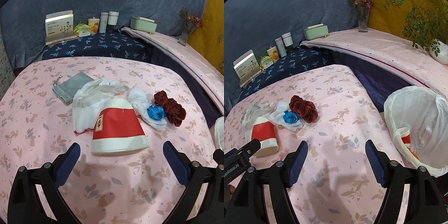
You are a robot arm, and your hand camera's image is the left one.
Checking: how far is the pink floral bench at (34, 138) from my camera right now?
roughly 16.6 cm

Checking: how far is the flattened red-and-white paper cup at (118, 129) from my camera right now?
roughly 15.4 cm

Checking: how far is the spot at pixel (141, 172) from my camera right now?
roughly 15.2 cm

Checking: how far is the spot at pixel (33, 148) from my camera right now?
roughly 15.4 cm

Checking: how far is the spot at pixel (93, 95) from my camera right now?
roughly 20.0 cm

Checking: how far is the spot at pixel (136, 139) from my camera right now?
roughly 15.2 cm

